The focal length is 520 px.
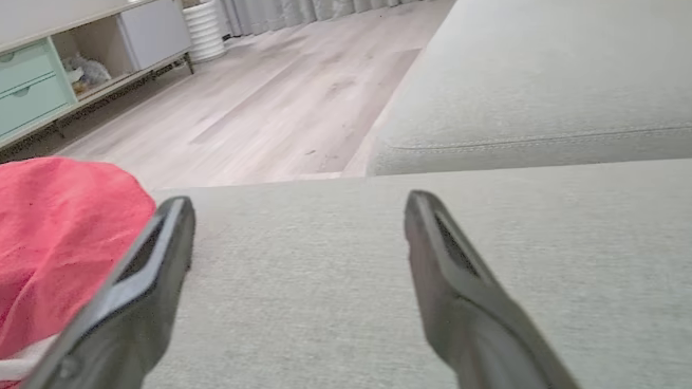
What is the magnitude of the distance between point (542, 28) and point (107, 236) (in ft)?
2.279

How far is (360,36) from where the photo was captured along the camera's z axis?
2866 mm

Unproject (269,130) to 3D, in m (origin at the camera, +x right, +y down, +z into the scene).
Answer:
(-0.268, -0.224, 1.810)

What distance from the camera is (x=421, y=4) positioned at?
3.334m

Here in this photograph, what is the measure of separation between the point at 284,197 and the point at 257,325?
17.8 centimetres

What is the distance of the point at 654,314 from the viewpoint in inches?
9.82

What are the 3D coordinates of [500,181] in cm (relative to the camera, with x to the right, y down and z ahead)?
(11.4, -1.0, 40.4)

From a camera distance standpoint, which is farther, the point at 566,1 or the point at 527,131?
the point at 566,1

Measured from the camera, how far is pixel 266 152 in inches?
63.93

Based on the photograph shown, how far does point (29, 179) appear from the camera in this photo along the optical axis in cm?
35.6

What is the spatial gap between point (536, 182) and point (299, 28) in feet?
11.540

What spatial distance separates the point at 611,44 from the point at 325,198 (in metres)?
0.433

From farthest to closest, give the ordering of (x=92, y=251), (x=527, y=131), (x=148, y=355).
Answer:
1. (x=527, y=131)
2. (x=92, y=251)
3. (x=148, y=355)

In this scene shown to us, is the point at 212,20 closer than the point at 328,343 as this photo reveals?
No

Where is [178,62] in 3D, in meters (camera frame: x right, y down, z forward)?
(-1.107, -0.867, 3.322)

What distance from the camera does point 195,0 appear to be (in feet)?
10.699

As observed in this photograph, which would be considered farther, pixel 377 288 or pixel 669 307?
pixel 377 288

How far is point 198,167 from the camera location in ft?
5.374

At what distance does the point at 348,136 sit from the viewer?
158.5cm

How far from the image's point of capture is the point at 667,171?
0.371 m

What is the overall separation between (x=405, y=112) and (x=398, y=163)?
89mm

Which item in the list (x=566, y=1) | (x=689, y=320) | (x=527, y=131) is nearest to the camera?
(x=689, y=320)

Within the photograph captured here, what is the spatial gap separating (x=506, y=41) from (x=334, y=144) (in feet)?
2.756
